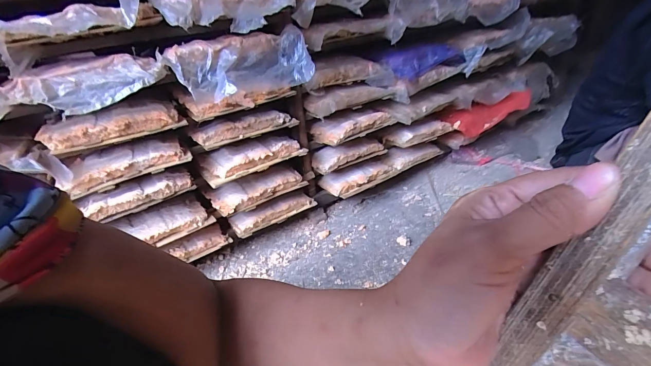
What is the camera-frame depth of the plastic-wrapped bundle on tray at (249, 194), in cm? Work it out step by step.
Opposite edges: (211, 204), (300, 175)
True size across the line of sight ≈ 25.5 cm
Size in pixels = √((300 - 211)² + (204 - 175)²) = 94 px
Focal length ≈ 330 px
Distance = focal length · true size / size in pixels = 330 · 25.5 / 94 = 89.5 cm
